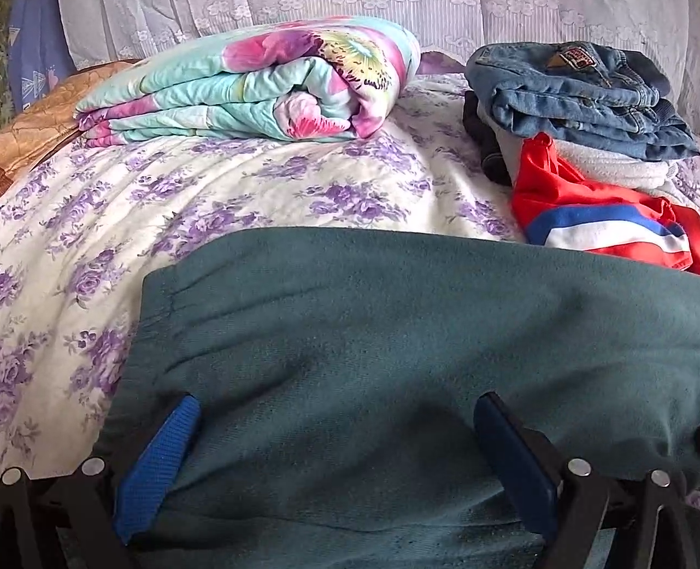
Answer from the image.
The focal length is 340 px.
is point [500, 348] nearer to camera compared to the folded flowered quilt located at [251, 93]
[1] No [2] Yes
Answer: [2] Yes
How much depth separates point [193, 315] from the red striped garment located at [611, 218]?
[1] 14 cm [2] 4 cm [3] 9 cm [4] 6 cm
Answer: [4] 6 cm
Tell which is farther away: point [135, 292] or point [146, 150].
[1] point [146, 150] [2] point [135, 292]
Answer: [1] point [146, 150]
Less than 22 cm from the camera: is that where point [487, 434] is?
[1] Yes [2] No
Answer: [1] Yes
